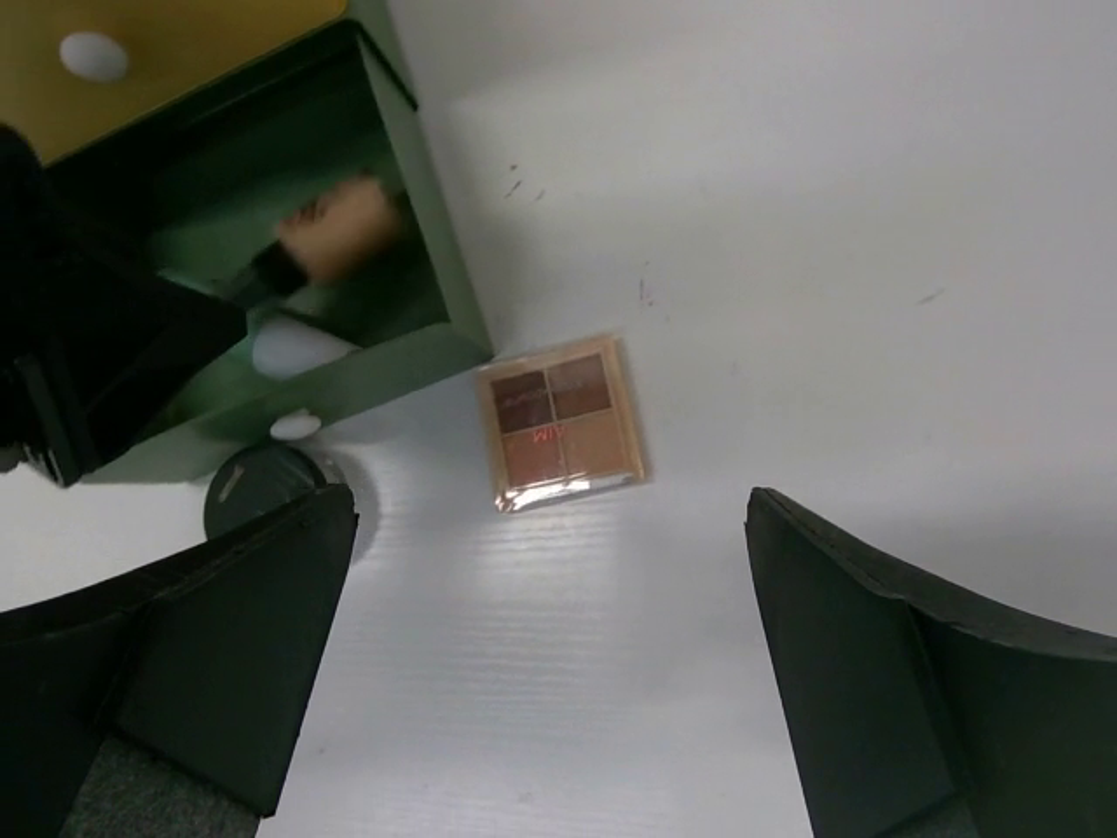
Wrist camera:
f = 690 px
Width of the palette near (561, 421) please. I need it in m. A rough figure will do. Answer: About 0.07 metres.
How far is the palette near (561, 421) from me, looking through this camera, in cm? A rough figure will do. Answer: About 31 centimetres.
